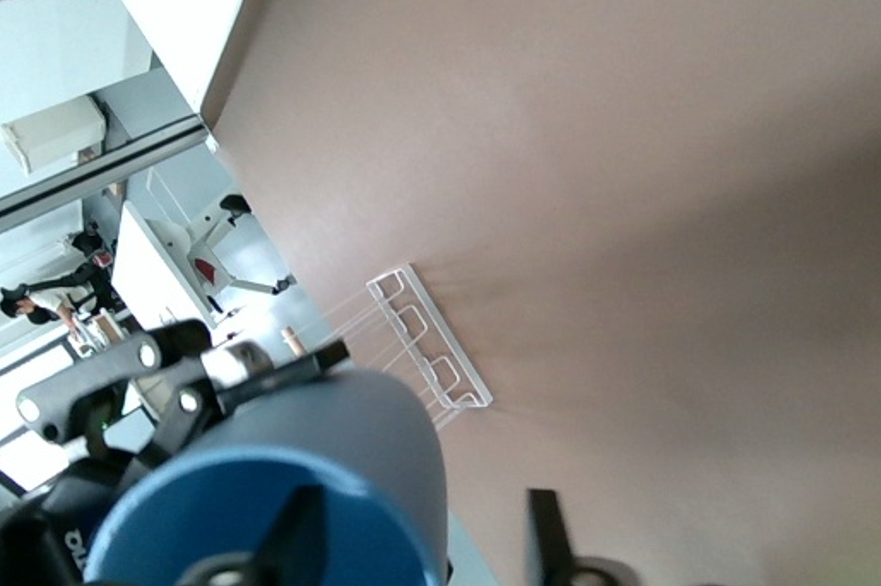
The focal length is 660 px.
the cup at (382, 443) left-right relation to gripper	Left.
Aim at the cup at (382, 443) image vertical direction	Up.
